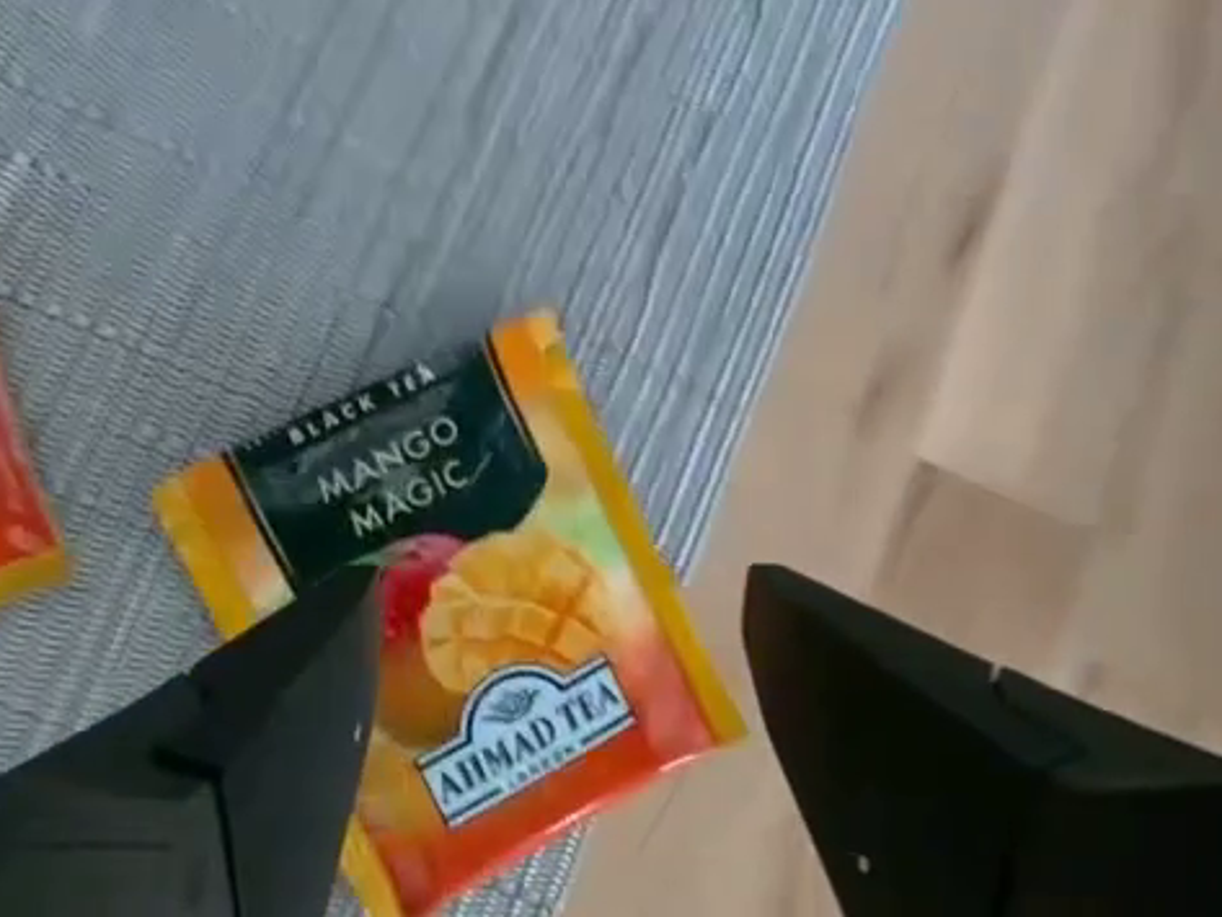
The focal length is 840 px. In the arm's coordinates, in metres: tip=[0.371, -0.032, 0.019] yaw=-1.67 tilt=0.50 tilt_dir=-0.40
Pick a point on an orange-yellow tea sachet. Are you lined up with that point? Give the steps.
Orange-yellow tea sachet: pixel (440, 486)
Where the gripper would land: (543, 590)
Error right in the image ≈ -0.017 m
Error up in the image ≈ 0.016 m
Image right, in the arm's axes = (cos(yaw), sin(yaw)) = (cos(-1.67), sin(-1.67)) = (-0.099, -0.995)
Image up, in the arm's axes = (-sin(yaw), cos(yaw)) = (0.995, -0.099)
Move = error right × image right + error up × image up = -0.017 × (-0.099, -0.995) + 0.016 × (0.995, -0.099) = (0.018, 0.015) m
Target = tip + move = (0.371, -0.032) + (0.018, 0.015) = (0.389, -0.017) m
Distance to move = √(0.018² + 0.015²) = 0.023 m
Lined up (within 0.02 m)? 0.023 ≥ 0.02, so no
